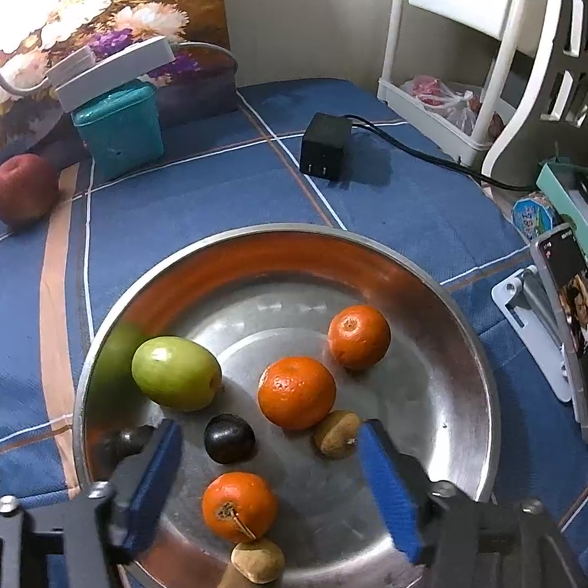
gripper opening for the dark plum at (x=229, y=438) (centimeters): 2.7
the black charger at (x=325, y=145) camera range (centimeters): 23.8
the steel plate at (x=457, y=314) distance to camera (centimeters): 17.3
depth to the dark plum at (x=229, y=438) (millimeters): 159
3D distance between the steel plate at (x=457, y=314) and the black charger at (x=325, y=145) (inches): 6.8
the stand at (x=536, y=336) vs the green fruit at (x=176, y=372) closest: green fruit
